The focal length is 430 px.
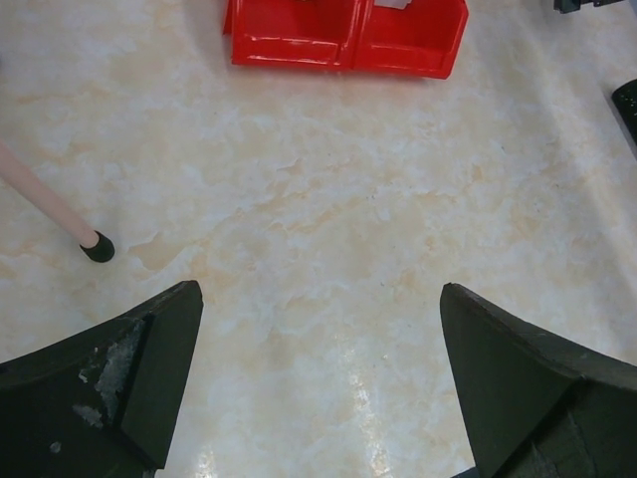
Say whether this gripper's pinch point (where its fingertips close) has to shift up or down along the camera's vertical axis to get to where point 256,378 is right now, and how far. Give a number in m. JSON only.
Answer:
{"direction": "down", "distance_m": 0.094}

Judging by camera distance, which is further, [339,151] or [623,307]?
[623,307]

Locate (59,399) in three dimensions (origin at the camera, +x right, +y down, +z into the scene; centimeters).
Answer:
(-4.2, 2.6, 6.9)

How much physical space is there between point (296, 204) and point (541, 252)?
28.5 cm

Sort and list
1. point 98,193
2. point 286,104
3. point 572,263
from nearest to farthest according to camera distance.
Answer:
point 98,193 → point 286,104 → point 572,263

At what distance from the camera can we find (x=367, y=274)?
406mm

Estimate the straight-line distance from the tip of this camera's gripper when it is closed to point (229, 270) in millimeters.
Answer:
230

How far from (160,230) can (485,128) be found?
38.3cm

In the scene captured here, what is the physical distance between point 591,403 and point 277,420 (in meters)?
0.312

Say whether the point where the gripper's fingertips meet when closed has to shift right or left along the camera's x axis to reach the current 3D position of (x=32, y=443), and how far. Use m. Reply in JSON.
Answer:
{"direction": "left", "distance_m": 0.042}

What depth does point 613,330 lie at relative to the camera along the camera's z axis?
0.479 m

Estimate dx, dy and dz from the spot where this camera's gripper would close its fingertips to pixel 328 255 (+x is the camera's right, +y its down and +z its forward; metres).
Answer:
(0.010, -0.004, 0.250)

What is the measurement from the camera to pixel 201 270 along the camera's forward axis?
35.9 centimetres

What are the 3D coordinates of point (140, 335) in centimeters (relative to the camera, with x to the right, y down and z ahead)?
(-4.1, 2.2, 10.0)

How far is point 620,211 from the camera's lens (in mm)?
539

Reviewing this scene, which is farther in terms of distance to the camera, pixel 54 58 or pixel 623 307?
pixel 623 307

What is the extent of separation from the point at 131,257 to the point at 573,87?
0.599 meters

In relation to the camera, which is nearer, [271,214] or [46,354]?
[46,354]

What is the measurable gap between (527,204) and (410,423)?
282mm

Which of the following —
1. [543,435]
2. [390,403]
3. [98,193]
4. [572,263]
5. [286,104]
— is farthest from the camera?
[572,263]

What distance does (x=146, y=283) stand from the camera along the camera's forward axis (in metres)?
0.343

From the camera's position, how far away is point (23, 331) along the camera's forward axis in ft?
1.007

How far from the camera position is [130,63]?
39.5 cm

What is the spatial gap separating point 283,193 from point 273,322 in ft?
0.391

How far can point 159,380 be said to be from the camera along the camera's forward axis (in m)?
0.111

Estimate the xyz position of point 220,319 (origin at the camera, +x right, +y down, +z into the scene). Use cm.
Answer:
(-8.0, 6.6, 35.2)

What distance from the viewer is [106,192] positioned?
0.354 metres
